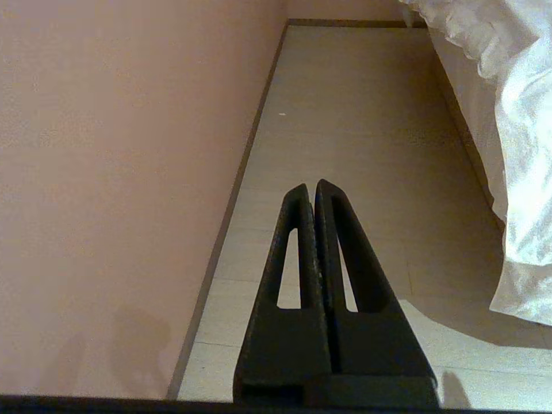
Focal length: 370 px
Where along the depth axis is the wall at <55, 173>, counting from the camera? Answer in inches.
about 16.0 inches

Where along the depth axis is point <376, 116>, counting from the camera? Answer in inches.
about 61.8 inches

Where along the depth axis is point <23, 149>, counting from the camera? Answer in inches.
about 14.2 inches

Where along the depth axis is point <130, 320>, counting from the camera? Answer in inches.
about 23.7 inches

